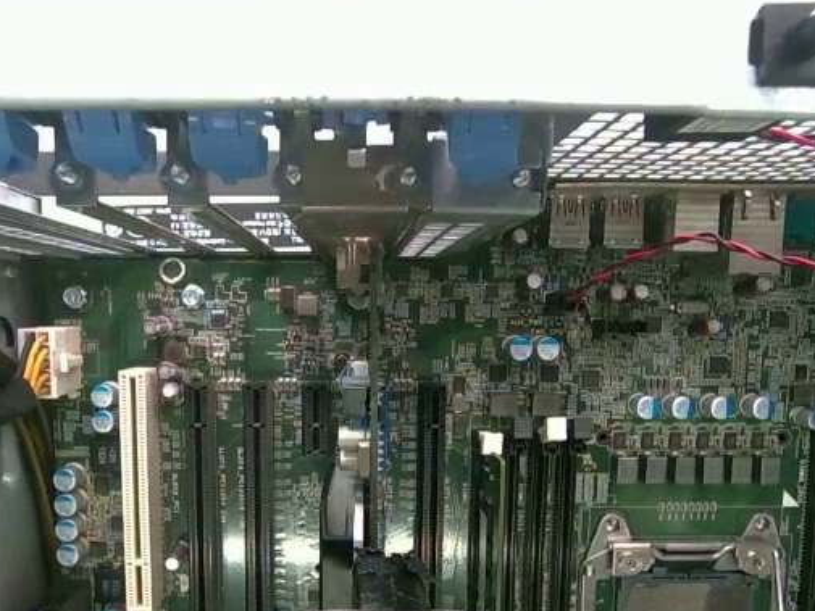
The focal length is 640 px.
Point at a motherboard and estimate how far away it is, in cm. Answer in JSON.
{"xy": [581, 455], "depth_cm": 22.9}
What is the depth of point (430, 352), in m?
0.23
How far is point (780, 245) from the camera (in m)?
0.19
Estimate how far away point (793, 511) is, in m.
0.23
